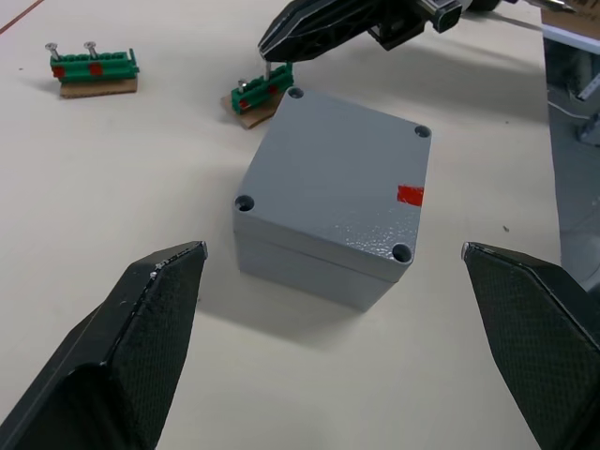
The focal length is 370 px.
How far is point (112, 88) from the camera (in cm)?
23.0
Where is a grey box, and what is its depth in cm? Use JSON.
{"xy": [328, 208], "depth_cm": 14.6}
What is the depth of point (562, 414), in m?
0.06
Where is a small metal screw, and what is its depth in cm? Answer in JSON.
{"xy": [90, 46], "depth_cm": 21.8}
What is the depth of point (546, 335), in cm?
6.7
